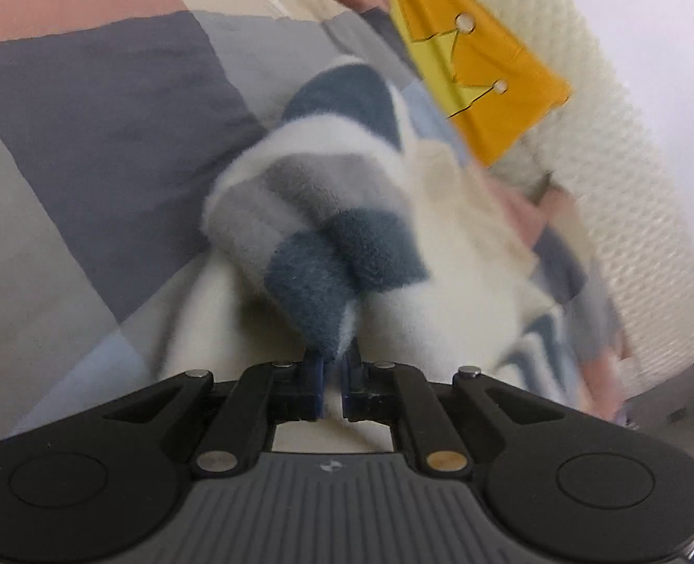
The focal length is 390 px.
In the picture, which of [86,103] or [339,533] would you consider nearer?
[339,533]

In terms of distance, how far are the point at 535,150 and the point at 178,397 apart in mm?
1079

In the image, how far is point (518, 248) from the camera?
2.308ft

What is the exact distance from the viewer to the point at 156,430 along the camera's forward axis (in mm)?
66

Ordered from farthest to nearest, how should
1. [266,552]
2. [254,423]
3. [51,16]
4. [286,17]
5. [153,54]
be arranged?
1. [286,17]
2. [153,54]
3. [51,16]
4. [254,423]
5. [266,552]

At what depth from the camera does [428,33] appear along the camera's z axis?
27.97 inches

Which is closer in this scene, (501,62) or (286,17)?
(286,17)

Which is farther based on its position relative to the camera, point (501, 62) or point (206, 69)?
point (501, 62)

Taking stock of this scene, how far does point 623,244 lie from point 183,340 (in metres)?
1.250

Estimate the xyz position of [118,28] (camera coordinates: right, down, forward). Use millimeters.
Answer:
(-163, -179, 200)

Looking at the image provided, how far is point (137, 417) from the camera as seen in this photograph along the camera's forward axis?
0.077 m

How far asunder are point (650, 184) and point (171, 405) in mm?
1274

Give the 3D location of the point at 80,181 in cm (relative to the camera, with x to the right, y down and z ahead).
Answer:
(-12.1, -4.4, 14.4)

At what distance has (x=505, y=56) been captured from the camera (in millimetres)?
739

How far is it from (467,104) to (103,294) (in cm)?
82.3

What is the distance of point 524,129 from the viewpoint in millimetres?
834

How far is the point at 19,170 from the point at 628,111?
1230 millimetres

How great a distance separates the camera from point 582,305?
2.577 ft

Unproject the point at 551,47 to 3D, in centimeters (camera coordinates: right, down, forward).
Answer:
(54.1, -59.8, 78.1)

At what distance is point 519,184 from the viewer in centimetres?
98.5

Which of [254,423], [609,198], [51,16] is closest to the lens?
[254,423]

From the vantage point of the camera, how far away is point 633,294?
1.043m

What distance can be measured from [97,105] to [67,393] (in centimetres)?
15.4
